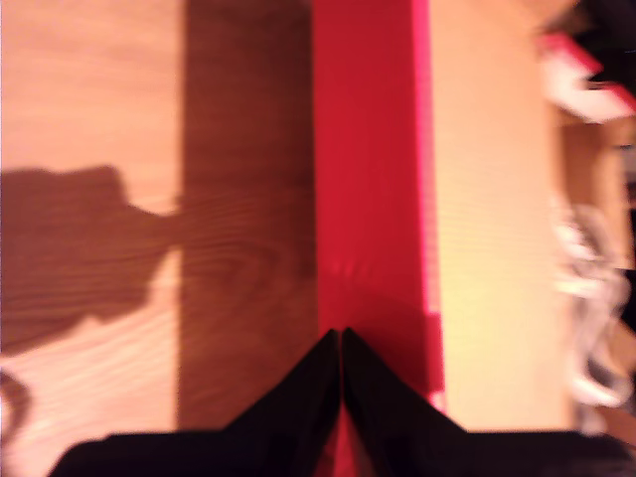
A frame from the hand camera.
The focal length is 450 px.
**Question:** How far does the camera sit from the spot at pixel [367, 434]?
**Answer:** Depth: 3.5 inches.

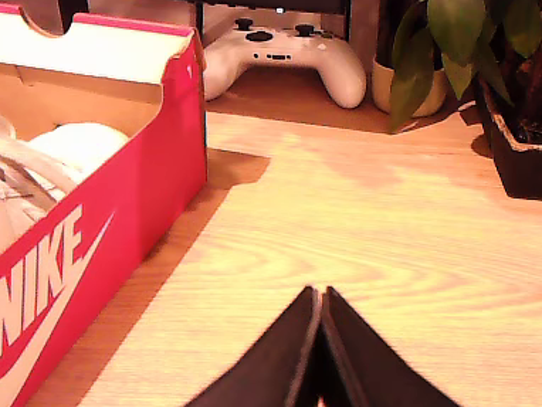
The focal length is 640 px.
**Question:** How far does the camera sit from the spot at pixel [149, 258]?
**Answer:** Depth: 15.2 inches.

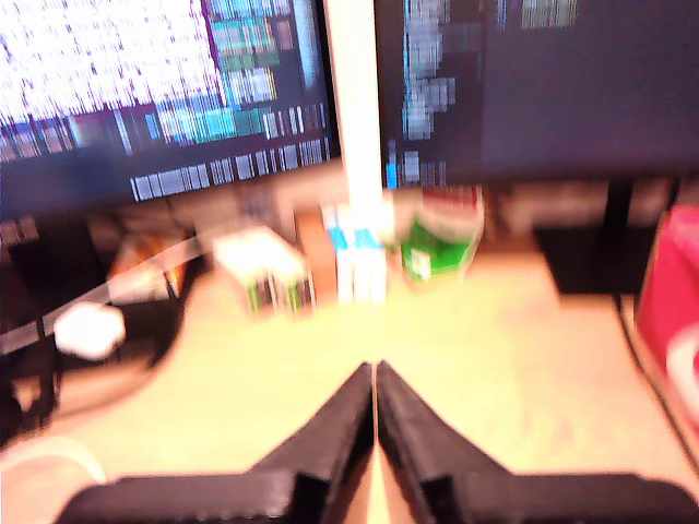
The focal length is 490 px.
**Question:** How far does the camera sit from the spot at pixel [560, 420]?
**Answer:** Depth: 15.2 inches.

